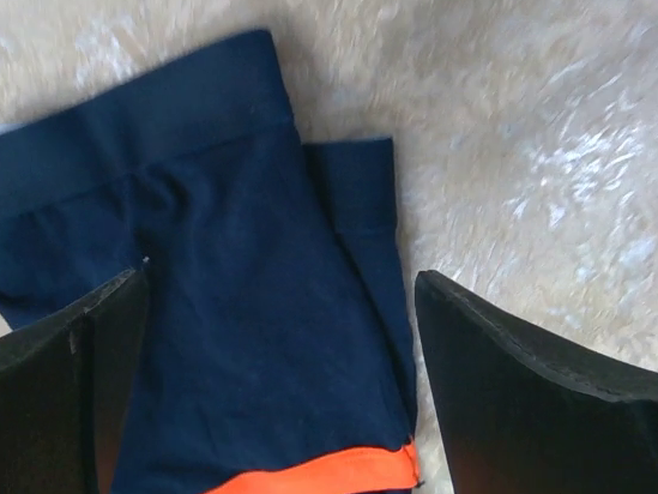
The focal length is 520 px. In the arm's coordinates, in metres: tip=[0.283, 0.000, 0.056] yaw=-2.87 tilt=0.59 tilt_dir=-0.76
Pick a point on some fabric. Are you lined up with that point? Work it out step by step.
Fabric: pixel (155, 180)
Where the gripper would land: (317, 231)
Error right in the image ~ -0.061 m
Error up in the image ~ 0.014 m
Image right, in the arm's axes = (cos(yaw), sin(yaw)) = (cos(-2.87), sin(-2.87)) = (-0.963, -0.268)
Image up, in the arm's axes = (-sin(yaw), cos(yaw)) = (0.268, -0.963)
Move = error right * image right + error up * image up = -0.061 * (-0.963, -0.268) + 0.014 * (0.268, -0.963) = (0.062, 0.003) m
Target = tip + move = (0.283, 0.000) + (0.062, 0.003) = (0.345, 0.003) m
Distance to move = sqrt(0.062**2 + 0.003**2) = 0.062 m
Lined up (within 0.02 m)? 0.062 >= 0.02, so no
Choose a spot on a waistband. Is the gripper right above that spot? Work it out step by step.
Waistband: pixel (207, 98)
Where the gripper would land: (317, 231)
Error right in the image ~ -0.040 m
Error up in the image ~ 0.044 m
Image right, in the arm's axes = (cos(yaw), sin(yaw)) = (cos(-2.87), sin(-2.87)) = (-0.963, -0.268)
Image up, in the arm's axes = (-sin(yaw), cos(yaw)) = (0.268, -0.963)
Move = error right * image right + error up * image up = -0.040 * (-0.963, -0.268) + 0.044 * (0.268, -0.963) = (0.050, -0.032) m
Target = tip + move = (0.283, 0.000) + (0.050, -0.032) = (0.333, -0.032) m
Distance to move = sqrt(0.050**2 + (-0.032)**2) = 0.059 m
Lined up (within 0.02 m)? 0.059 >= 0.02, so no
